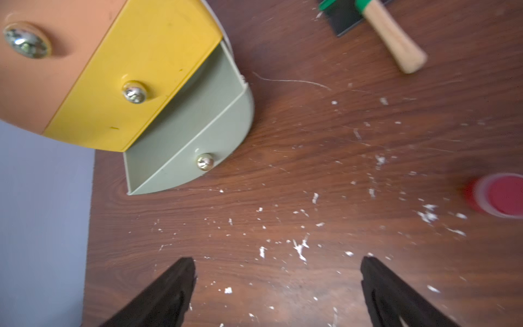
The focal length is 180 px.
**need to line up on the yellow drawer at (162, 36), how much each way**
Relative to where the gripper currently aims, the yellow drawer lies 11.2 cm to the left and 11.4 cm up.

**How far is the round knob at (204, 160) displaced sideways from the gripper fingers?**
The lateral move that lines the hand up with the round knob at (204, 160) is 8.7 cm to the left.

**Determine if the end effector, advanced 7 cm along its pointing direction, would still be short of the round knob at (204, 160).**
yes

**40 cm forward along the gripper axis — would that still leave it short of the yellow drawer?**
no

